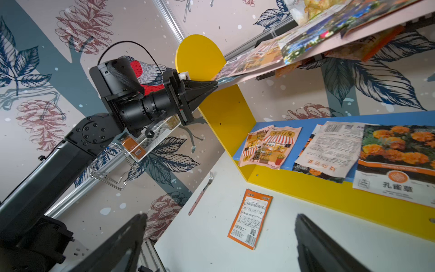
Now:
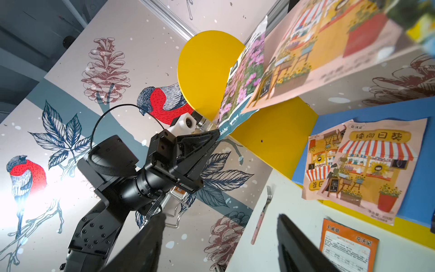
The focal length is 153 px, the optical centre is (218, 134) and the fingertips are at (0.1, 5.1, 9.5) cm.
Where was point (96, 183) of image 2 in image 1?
[103, 93]
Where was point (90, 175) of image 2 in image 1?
[98, 84]
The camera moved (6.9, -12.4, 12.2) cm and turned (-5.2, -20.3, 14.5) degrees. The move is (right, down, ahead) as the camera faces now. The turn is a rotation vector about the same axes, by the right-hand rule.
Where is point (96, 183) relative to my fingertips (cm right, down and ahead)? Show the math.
Same point in image 1: (103, 93)
Lens distortion: small, but non-square pixels can throw off triangulation
Estimated depth ≈ 24.8 cm
Right of the camera ≈ -19.8 cm
Down from the camera ≈ 7.4 cm
From the fingertips = (right, down, depth) - fingertips = (-19.8, 7.4, 24.8) - (0.1, 5.1, 9.5) = (-19.9, 2.3, 15.3) cm
Between the fingers? no
